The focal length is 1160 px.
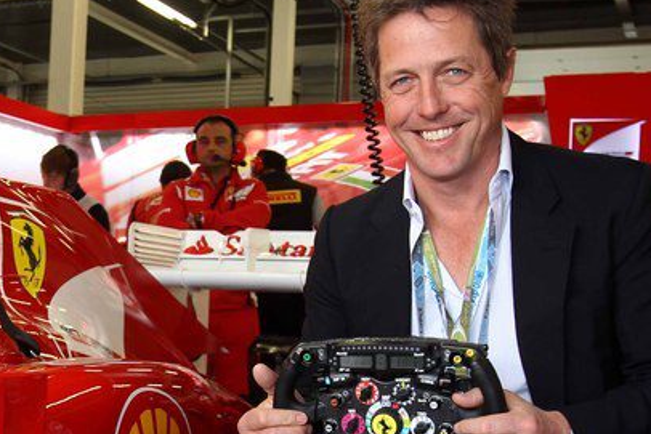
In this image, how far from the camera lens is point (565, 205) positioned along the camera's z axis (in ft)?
5.44

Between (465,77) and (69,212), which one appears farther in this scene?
(69,212)

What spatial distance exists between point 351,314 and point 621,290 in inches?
15.0

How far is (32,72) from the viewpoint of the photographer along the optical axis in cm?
2087

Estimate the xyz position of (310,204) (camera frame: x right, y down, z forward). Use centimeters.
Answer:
(-8, -7, 622)

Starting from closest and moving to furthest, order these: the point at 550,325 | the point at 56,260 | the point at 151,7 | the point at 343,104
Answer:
the point at 550,325 → the point at 56,260 → the point at 343,104 → the point at 151,7

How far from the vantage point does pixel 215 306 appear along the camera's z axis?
5.14m

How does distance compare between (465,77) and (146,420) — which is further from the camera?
(146,420)

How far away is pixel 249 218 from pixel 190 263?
1455 millimetres

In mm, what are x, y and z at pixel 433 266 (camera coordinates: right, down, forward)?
(156, 74, 1742)

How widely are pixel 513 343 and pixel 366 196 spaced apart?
0.36 meters

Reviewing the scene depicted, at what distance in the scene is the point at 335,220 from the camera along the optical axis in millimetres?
1849

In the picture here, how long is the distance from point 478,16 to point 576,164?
25cm

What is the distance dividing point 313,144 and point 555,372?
8364 millimetres

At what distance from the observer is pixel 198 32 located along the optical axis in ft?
56.1

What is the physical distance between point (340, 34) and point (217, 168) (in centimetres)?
832

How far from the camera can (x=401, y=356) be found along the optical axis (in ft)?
4.64

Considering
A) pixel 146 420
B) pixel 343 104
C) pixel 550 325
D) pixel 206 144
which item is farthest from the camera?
pixel 343 104

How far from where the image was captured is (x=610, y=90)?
6.27 m

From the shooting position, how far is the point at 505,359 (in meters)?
1.63

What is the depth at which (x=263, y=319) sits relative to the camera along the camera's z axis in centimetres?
561

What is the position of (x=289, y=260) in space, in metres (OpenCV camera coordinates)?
(-0.12, 0.14, 3.81)

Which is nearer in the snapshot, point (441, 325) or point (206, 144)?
point (441, 325)
